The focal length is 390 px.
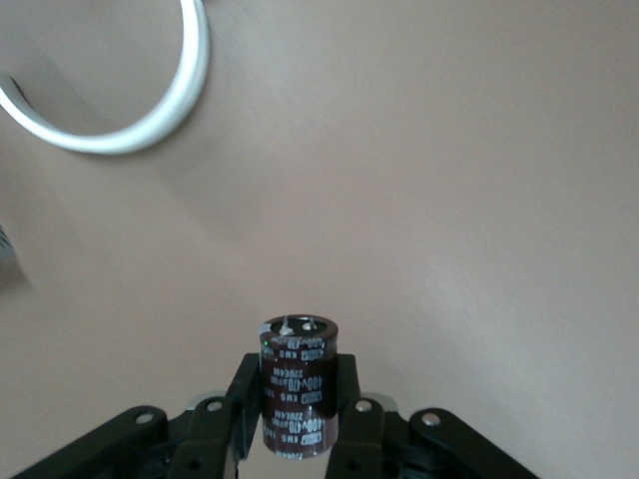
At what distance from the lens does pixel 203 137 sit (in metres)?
0.299

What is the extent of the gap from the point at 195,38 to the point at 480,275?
0.916 ft

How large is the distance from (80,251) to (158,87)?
0.483 ft

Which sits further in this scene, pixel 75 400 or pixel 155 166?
pixel 75 400

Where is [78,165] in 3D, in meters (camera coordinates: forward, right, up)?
(0.303, -0.193, 0.062)

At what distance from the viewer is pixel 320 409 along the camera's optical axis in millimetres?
140

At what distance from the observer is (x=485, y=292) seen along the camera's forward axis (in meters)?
0.317

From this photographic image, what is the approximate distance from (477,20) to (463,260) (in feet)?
0.595

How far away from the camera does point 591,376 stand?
0.328 metres

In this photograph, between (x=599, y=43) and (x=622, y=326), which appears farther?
(x=622, y=326)

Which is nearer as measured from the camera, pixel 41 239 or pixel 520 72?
pixel 520 72

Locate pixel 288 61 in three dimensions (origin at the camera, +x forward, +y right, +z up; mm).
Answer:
(289, -26, 137)

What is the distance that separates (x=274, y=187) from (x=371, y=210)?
0.079 metres

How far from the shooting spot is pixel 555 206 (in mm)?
305

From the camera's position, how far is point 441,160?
30.0 centimetres

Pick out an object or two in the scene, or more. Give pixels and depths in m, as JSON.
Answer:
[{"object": "electrolytic capacitor", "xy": [298, 384], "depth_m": 0.137}]

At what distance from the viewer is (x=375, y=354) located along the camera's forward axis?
326mm

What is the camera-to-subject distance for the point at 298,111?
295 millimetres
